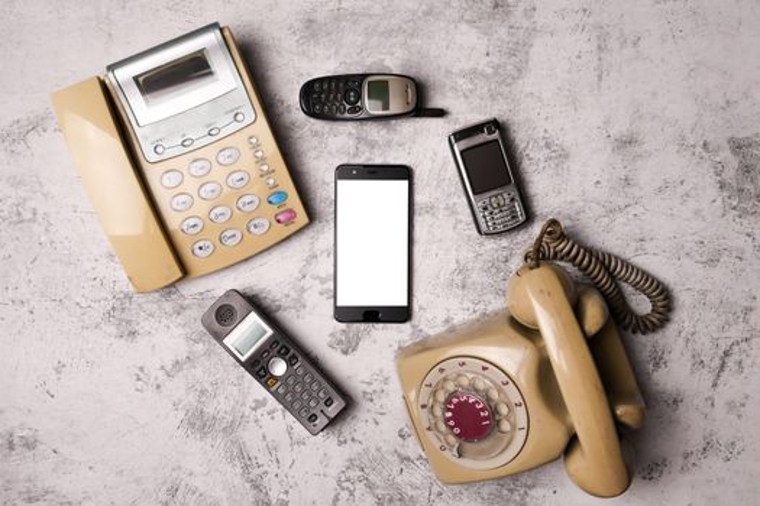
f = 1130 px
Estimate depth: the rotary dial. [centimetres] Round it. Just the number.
106
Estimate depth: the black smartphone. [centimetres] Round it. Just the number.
114
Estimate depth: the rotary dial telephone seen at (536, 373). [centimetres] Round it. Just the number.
103
